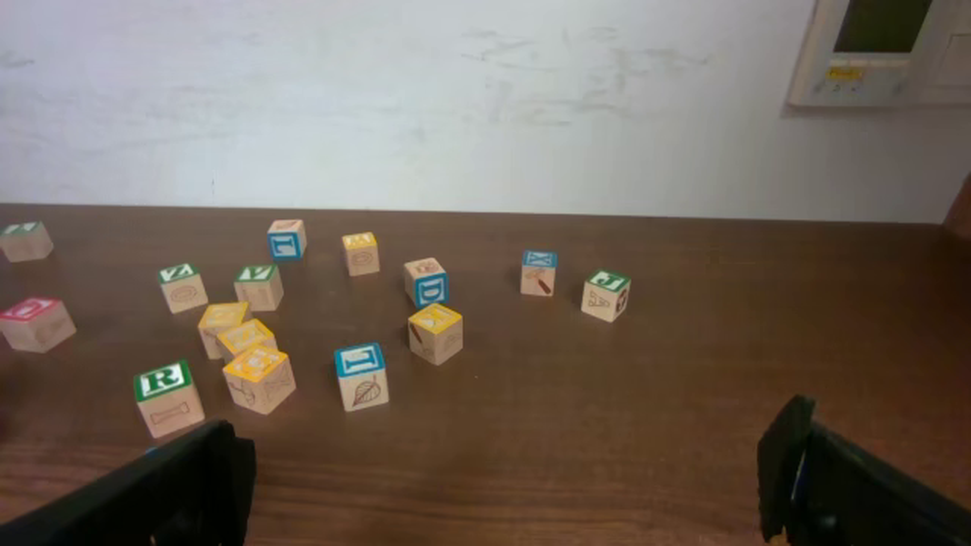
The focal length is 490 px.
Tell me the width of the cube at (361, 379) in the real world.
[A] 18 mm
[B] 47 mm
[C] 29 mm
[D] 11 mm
C
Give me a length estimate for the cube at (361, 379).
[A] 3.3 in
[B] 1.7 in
B
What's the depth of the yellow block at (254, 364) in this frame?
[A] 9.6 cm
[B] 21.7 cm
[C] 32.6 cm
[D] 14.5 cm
C
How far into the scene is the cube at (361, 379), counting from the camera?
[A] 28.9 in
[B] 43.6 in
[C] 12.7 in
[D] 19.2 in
C
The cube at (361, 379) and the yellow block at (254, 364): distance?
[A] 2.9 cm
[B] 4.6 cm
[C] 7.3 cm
C
